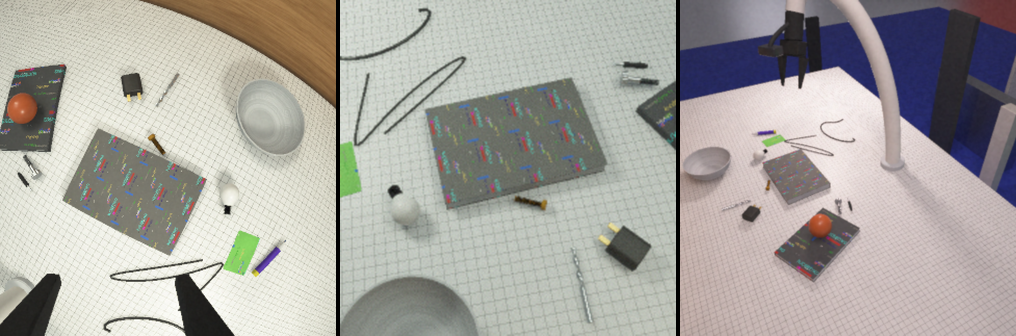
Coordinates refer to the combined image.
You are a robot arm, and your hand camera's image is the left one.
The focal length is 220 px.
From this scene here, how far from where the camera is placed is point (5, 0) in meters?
0.49

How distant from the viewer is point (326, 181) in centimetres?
45.2

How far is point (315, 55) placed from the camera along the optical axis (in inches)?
17.18

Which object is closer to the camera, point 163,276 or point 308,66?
point 163,276

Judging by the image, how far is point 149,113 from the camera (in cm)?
44.5

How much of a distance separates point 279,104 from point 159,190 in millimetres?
328

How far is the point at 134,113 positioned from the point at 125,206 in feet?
0.62

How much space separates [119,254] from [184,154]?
0.23m

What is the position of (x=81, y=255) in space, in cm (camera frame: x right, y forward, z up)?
(-17.0, 39.6, -17.6)

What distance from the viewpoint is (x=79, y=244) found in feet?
1.31

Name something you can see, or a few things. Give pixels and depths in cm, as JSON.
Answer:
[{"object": "charger", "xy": [131, 85], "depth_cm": 42.6}, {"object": "bolt", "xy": [156, 144], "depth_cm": 42.6}, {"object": "card", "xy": [241, 253], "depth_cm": 41.6}, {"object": "plug", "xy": [24, 181], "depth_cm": 39.9}, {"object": "bulb", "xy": [229, 197], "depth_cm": 39.4}, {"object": "book", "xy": [134, 191], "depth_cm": 39.9}]

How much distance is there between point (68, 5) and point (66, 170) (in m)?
0.50

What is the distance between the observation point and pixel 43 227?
39.8cm

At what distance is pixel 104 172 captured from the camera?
40.1 cm

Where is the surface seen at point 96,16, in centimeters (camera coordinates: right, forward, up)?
(-17.9, 47.9, 41.5)

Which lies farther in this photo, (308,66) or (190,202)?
(308,66)

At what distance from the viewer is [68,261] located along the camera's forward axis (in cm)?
39.2
